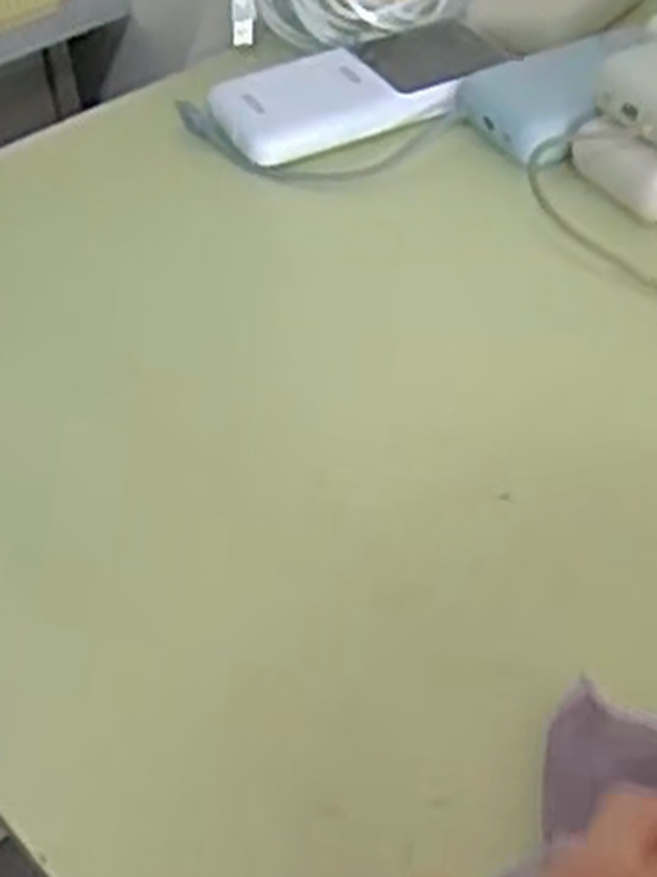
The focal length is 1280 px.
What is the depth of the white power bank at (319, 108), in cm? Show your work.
Edge pixels: (235, 148), (464, 77)
Real span ~ 11.5 cm
Span in pixels = sqrt((464 - 235)**2 + (148 - 77)**2) = 240 px
Distance = focal length * real span / span in pixels = 1280 * 11.5 / 240 = 61.3 cm
